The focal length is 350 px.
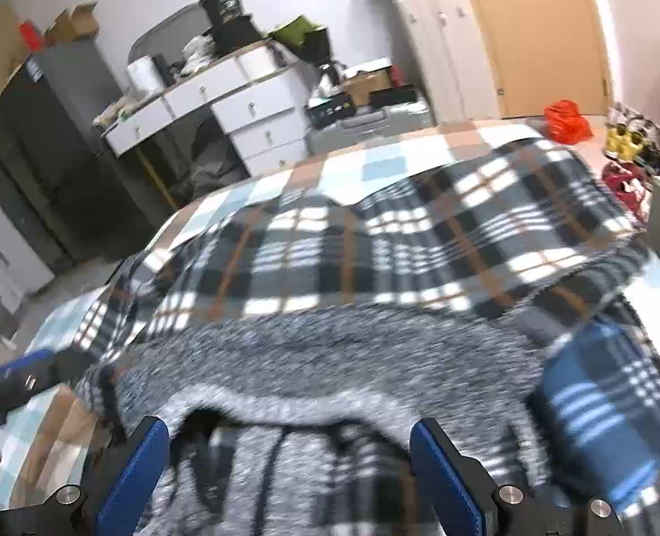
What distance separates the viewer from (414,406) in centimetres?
14.3

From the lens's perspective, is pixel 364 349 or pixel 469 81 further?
pixel 469 81

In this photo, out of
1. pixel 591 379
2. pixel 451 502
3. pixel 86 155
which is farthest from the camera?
pixel 86 155

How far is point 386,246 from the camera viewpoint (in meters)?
0.23

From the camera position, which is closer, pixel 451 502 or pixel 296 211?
pixel 451 502

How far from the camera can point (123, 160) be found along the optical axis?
148.4 centimetres

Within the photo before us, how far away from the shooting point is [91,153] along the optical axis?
1.36 m

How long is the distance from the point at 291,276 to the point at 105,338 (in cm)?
19.6

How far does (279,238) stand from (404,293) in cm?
9.5

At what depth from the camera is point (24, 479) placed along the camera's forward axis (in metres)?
0.21

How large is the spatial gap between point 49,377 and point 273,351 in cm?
11.9

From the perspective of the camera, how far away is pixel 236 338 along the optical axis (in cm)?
18.3

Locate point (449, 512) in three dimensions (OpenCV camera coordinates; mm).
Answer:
(33, 60, 69)

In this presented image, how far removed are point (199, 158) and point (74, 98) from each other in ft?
2.45

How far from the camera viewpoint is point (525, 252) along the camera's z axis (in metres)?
0.18

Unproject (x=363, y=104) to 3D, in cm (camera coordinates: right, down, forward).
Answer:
(12.4, -55.8, 109.8)

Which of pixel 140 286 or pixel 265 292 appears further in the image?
pixel 140 286

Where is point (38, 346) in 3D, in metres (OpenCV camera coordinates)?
(-0.725, 0.165, 0.636)

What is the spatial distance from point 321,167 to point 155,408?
424mm

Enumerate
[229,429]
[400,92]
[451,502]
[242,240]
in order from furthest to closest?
[400,92] → [242,240] → [229,429] → [451,502]

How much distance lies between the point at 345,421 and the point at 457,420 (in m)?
0.05

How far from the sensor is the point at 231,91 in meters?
1.24

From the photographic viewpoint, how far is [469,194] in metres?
0.23
